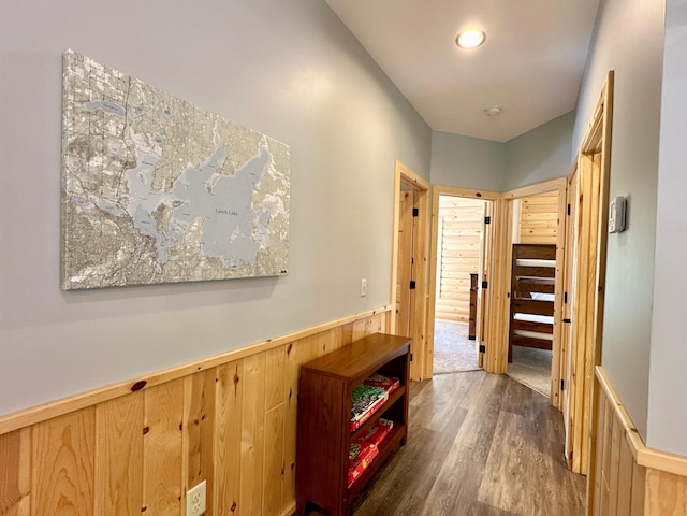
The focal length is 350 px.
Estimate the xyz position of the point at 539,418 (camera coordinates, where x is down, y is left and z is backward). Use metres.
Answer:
(1.33, -1.63, -2.93)

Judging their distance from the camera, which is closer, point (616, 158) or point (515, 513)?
point (616, 158)

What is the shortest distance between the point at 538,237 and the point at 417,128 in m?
3.25

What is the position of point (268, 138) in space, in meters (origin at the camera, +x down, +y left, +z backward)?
(-0.51, 0.32, -1.50)

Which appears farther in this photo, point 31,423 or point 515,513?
point 515,513

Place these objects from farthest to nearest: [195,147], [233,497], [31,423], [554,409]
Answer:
1. [554,409]
2. [233,497]
3. [195,147]
4. [31,423]

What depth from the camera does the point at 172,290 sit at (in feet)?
3.83

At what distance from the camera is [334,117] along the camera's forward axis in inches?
78.5

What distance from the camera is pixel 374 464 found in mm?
2039

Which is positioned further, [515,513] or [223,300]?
[515,513]

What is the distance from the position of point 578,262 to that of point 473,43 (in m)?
1.54

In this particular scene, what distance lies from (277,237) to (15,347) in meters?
0.93

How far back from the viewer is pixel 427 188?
11.7 ft

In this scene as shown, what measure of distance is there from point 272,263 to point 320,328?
56cm

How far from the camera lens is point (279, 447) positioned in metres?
1.70

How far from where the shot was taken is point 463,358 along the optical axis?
4.55 metres

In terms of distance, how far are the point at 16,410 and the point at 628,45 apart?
2.09 meters

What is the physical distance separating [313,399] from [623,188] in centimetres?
155

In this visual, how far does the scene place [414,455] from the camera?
7.76 ft

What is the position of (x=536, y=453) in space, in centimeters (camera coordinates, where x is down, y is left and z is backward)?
(134, -132, -242)

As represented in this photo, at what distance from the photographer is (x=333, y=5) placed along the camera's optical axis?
1893mm

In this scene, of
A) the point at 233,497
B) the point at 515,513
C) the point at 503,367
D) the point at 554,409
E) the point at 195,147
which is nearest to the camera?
the point at 195,147

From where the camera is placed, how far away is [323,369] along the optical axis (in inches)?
69.5
